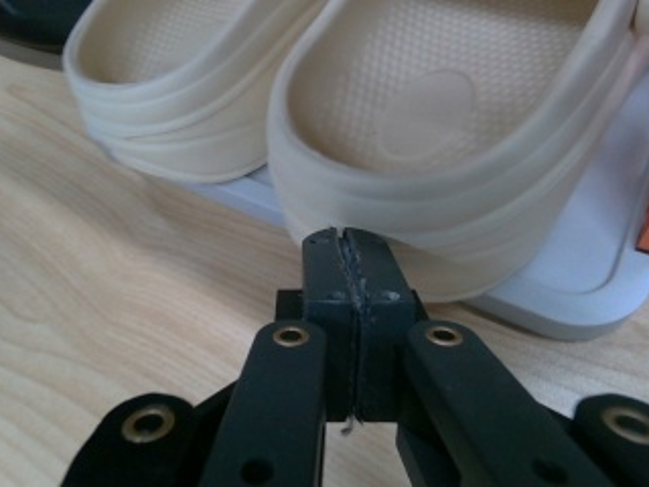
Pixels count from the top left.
Which is farther from the spot the photo was taken from, the spot at pixel x=37, y=175 or the spot at pixel x=262, y=311?
The spot at pixel x=37, y=175.
Report the depth value at the spot at pixel x=493, y=293.
13.3 cm.
I need to know which is nearer the camera, the spot at pixel x=617, y=155 or the spot at pixel x=323, y=138.
The spot at pixel x=323, y=138.
distance from the spot at pixel x=572, y=283 to the spot at pixel x=323, y=138?
8.3 cm.
